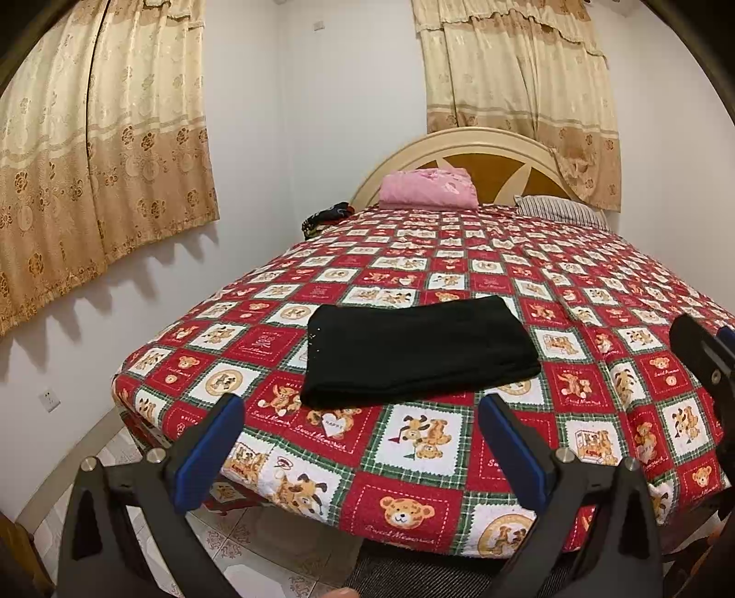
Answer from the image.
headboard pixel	column 482, row 152
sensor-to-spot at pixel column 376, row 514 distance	18.1 cm.
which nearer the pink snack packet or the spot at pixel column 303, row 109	No pink snack packet visible.
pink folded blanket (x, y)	column 427, row 188
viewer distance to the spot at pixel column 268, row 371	34.5 cm.
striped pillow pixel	column 560, row 211
